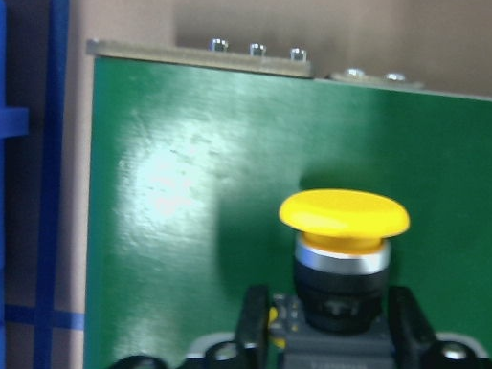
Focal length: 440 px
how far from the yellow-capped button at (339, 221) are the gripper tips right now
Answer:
47 mm
